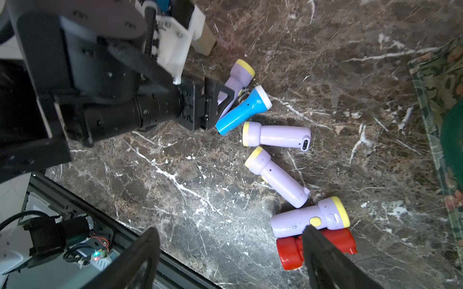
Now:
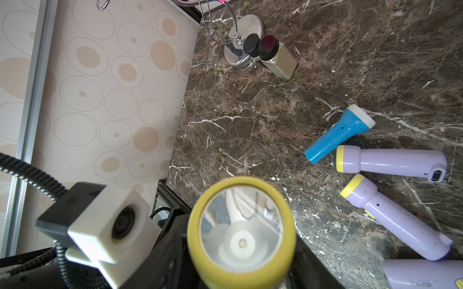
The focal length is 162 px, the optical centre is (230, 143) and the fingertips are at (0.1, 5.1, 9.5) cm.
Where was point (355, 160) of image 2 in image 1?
[256, 134]
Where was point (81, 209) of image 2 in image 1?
out of view
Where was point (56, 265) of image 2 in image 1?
out of view
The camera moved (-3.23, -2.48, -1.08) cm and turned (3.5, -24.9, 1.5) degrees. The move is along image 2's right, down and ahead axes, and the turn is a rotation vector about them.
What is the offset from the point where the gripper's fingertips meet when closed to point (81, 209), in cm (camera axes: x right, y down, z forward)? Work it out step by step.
Match in image 1: out of view, so can't triangulate
Depth ≈ 9.1 cm
Right of the camera ≈ -8.3 cm
Down from the camera ≈ 3.5 cm
From the fingertips = (right, down, depth) − fingertips = (-8.3, 3.5, 9.1) − (0.1, 5.1, 9.5) = (-8.4, -1.6, -0.4) cm
Would closing now pinch that exact spot? no
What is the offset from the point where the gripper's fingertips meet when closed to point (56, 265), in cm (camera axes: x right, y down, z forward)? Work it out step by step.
Match in image 1: out of view, so can't triangulate
Depth ≈ 14.6 cm
Right of the camera ≈ -15.7 cm
Down from the camera ≈ 10.2 cm
From the fingertips = (right, down, depth) − fingertips = (-15.7, 10.2, 14.6) − (0.1, 5.1, 9.5) = (-15.8, 5.1, 5.1) cm
Would closing now pinch that exact spot? no
